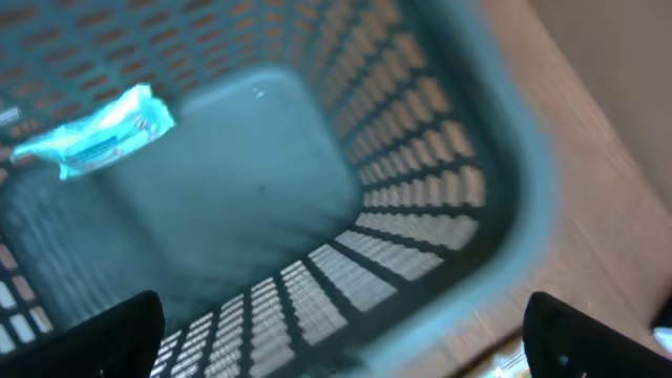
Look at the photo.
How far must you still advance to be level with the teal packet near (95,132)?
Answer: About 24.5 cm
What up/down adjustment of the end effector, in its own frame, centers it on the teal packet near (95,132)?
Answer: Down by 2.2 cm
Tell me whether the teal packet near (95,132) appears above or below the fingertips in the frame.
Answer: Above
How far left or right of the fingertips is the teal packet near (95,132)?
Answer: Left by 23.4 cm
